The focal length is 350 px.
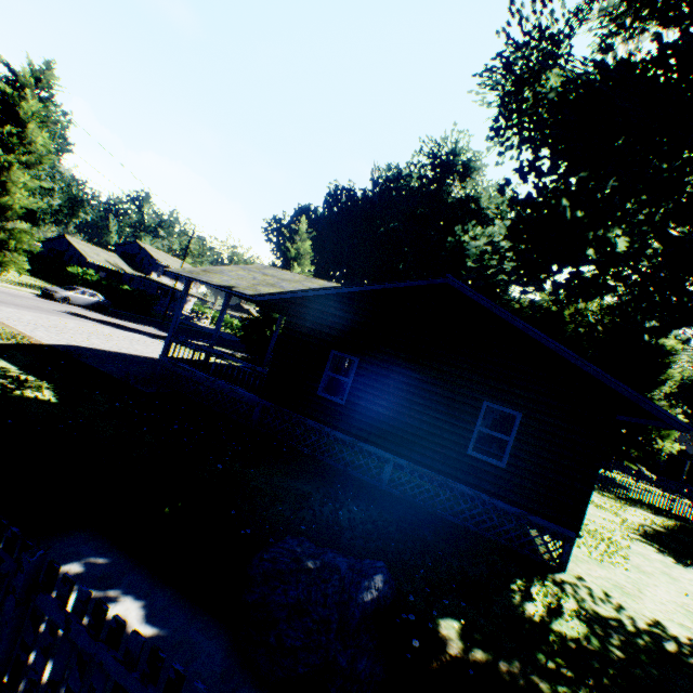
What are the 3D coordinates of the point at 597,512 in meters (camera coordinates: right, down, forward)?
(12.51, 8.30, 17.30)

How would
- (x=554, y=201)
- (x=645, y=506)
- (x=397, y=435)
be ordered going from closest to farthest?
(x=397, y=435) → (x=554, y=201) → (x=645, y=506)

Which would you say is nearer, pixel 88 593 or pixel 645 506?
pixel 88 593

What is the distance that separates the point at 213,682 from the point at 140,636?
10.4ft

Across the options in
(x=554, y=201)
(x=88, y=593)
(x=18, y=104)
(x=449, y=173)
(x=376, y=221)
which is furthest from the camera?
(x=449, y=173)

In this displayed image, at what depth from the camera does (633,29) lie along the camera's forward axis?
1362cm

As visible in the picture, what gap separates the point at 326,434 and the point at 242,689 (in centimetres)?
719

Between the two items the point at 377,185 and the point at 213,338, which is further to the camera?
the point at 377,185

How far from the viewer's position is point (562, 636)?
6273 millimetres

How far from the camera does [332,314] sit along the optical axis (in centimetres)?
1188

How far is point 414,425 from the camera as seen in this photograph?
1055 centimetres

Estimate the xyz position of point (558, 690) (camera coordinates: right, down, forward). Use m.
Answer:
(3.04, 4.93, 4.97)

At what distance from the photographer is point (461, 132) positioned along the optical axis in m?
49.3

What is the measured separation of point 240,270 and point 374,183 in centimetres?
4290

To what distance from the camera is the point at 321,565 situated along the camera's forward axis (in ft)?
18.5

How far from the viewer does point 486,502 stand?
384 inches

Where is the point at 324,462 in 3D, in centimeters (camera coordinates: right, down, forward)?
(-72, 378, 1124)

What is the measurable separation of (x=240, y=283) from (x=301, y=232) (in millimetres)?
18786

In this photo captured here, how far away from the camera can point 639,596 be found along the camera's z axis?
909 cm

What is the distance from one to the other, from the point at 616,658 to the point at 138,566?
854cm

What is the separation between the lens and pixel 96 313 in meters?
29.6

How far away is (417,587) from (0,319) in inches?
802

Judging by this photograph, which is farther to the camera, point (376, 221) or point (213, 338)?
point (376, 221)
